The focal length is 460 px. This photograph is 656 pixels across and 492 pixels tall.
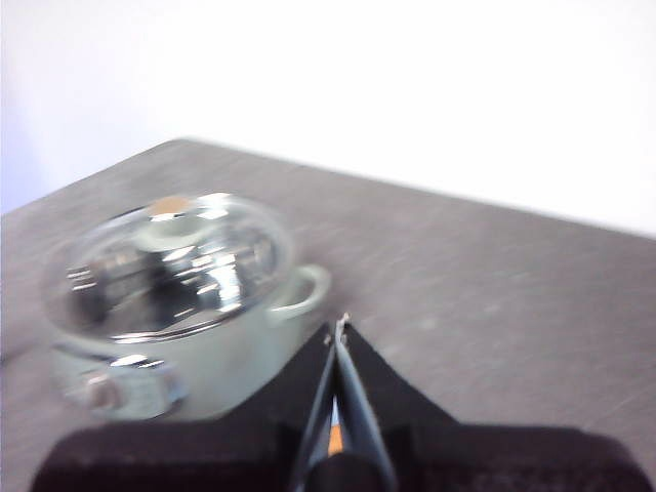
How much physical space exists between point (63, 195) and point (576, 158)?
907 mm

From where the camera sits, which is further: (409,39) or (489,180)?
(489,180)

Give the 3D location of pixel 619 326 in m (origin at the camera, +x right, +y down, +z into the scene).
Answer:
(0.339, 0.098, 0.555)

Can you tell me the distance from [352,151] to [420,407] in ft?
2.807

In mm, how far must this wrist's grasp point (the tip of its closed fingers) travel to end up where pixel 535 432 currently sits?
80

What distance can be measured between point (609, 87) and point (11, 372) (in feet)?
2.759

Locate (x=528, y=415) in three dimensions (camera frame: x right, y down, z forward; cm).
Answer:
(19.0, 17.0, 46.0)

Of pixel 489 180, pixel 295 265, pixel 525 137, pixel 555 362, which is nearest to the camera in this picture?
pixel 295 265

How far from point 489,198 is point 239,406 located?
79.8cm

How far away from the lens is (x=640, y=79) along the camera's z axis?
2.052 ft

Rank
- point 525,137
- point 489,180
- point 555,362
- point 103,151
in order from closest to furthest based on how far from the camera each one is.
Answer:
point 555,362
point 525,137
point 489,180
point 103,151

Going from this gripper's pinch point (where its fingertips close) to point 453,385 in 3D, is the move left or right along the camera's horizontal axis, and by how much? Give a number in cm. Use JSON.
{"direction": "right", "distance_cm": 12.5}

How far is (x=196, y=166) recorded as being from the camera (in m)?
0.980

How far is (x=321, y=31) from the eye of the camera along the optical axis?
82.0 cm

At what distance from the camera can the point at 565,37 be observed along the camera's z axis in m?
0.645

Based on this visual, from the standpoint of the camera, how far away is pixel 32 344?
1.827 feet

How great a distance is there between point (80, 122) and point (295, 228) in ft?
2.823

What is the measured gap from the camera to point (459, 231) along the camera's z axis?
29.14 inches

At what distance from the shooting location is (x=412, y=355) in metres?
0.531

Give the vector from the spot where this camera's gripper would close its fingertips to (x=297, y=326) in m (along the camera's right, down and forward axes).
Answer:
(-0.040, 0.059, 0.346)

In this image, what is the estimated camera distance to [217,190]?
2.902ft

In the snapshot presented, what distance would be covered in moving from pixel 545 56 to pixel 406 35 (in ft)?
0.710

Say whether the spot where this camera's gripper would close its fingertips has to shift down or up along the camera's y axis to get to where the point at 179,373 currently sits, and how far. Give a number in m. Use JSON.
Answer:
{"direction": "down", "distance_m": 0.084}

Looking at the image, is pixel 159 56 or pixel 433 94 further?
pixel 159 56

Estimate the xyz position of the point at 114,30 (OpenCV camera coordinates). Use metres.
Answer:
(-0.501, -0.484, 1.047)

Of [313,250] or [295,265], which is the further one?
[313,250]

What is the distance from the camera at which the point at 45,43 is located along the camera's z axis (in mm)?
1168
